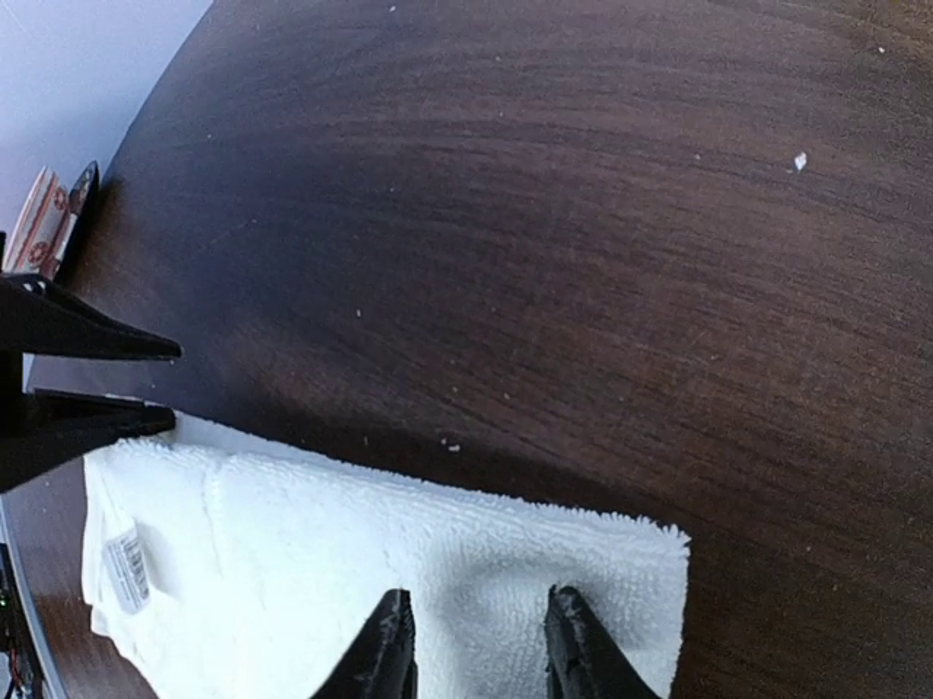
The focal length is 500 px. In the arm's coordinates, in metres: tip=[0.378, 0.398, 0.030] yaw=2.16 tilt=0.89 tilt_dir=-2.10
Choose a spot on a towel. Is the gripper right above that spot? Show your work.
Towel: pixel (244, 554)
Spot straight below the gripper: (490, 608)
Offset right in the image ≈ -0.076 m
Offset up in the image ≈ 0.007 m
Image right, in the arm's axes = (cos(yaw), sin(yaw)) = (cos(2.16), sin(2.16)) = (-0.556, 0.831)
Image up, in the arm's axes = (-sin(yaw), cos(yaw)) = (-0.831, -0.556)
Move = offset right * image right + offset up * image up = -0.076 * (-0.556, 0.831) + 0.007 * (-0.831, -0.556) = (0.036, -0.067) m
New position = tip + move = (0.378, 0.398) + (0.036, -0.067) = (0.414, 0.331) m
Length of the move = sqrt(0.036^2 + (-0.067)^2) = 0.076 m
Lined up (within 0.02 m)? 0.076 >= 0.02, so no
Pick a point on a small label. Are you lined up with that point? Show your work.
Small label: pixel (124, 561)
Spot straight below the gripper: (490, 608)
Offset right in the image ≈ -0.145 m
Offset up in the image ≈ -0.005 m (measured parallel to the ground, though from here the point appears above the landing spot)
Image right, in the arm's axes = (cos(yaw), sin(yaw)) = (cos(2.16), sin(2.16)) = (-0.556, 0.831)
Image up, in the arm's axes = (-sin(yaw), cos(yaw)) = (-0.831, -0.556)
Move = offset right * image right + offset up * image up = -0.145 * (-0.556, 0.831) + (-0.005) * (-0.831, -0.556) = (0.085, -0.118) m
New position = tip + move = (0.378, 0.398) + (0.085, -0.118) = (0.463, 0.280) m
Length of the move = sqrt(0.085^2 + (-0.118)^2) = 0.145 m
Lined up (within 0.02 m)? 0.145 >= 0.02, so no
